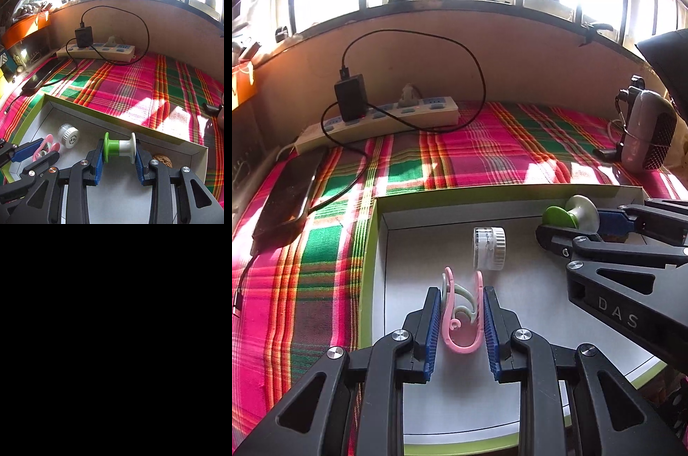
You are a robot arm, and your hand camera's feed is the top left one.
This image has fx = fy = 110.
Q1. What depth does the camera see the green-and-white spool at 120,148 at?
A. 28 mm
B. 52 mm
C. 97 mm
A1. C

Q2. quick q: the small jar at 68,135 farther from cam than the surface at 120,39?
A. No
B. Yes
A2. A

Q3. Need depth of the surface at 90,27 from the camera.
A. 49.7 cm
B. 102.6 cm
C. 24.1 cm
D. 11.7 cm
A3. C

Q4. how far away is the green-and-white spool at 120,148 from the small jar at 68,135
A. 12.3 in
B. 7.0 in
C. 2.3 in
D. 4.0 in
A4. C

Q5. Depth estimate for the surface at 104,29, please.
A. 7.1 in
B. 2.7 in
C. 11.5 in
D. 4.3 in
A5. C

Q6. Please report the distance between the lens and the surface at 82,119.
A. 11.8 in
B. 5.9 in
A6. B

